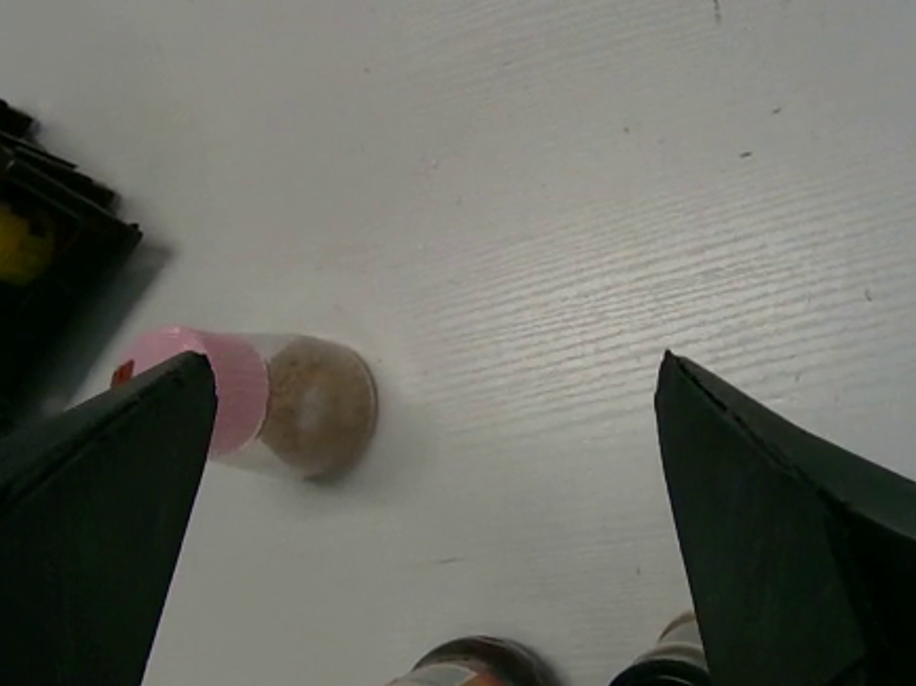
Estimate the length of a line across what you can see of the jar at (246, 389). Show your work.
True size ~ 5.0 cm
Opposite edges: (234, 465), (255, 336)
Size in pixels = sqrt((255 - 234)**2 + (465 - 336)**2) = 131 px
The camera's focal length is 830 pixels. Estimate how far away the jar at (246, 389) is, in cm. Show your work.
Distance from the camera = focal length * true size / size in pixels = 830 * 5.0 / 131 = 31.7 cm
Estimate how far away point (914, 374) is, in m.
0.300
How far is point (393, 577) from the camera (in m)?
0.358
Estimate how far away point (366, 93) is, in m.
0.415
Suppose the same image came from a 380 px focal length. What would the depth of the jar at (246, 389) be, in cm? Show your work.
Distance from the camera = focal length * true size / size in pixels = 380 * 5.0 / 131 = 14.5 cm
